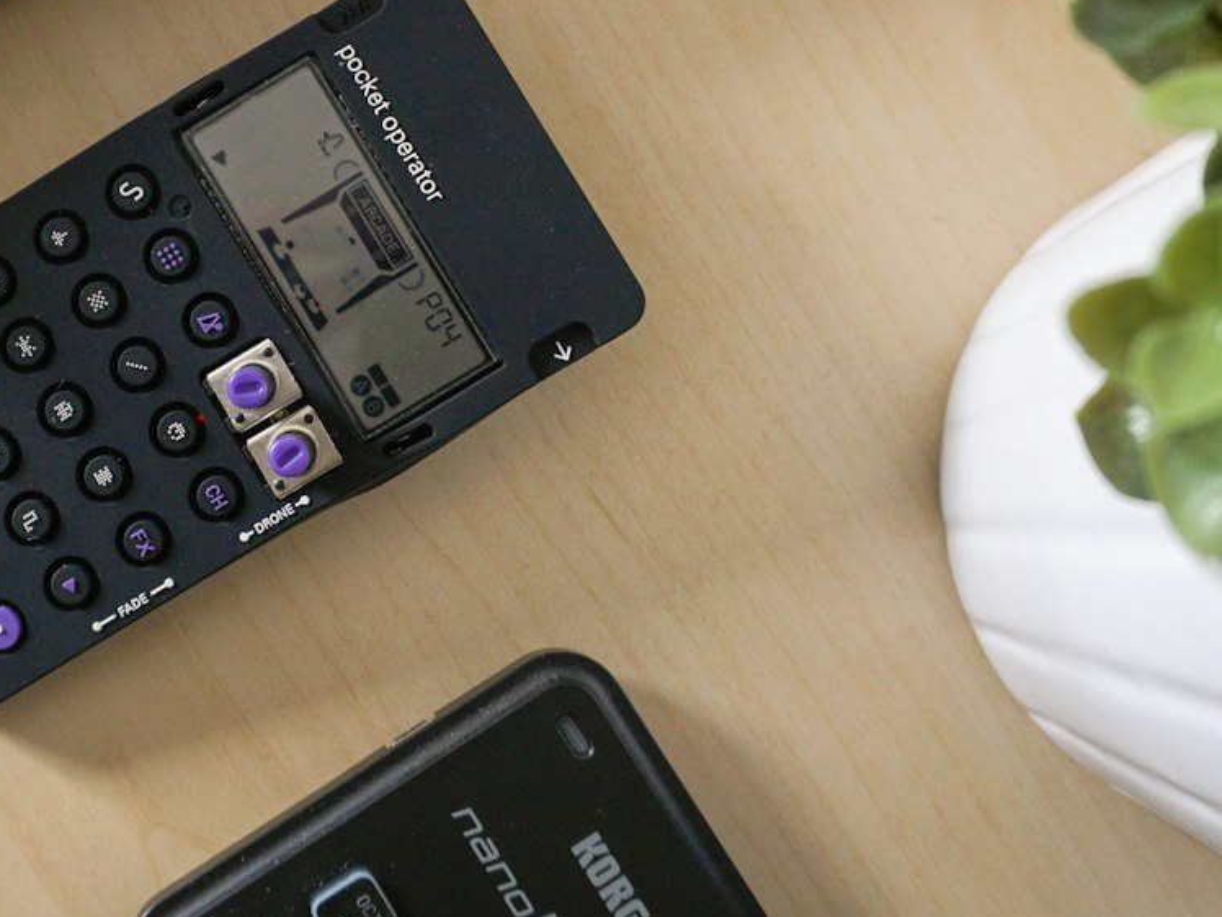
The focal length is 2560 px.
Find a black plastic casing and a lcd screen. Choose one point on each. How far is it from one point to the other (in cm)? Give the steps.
Black plastic casing: at (468, 237), depth ≈ 35.7 cm
Lcd screen: at (337, 249), depth ≈ 35.8 cm
Gap across the image ≈ 1.8 cm
Depth gap = 35.8 − 35.7 = 0.1 cm
Total distance = √(gap across the image² + depth gap²) = √(1.8² + 0.1²) = 1.8 cm
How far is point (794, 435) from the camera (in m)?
0.37
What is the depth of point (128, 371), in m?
0.36
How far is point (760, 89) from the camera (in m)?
0.37
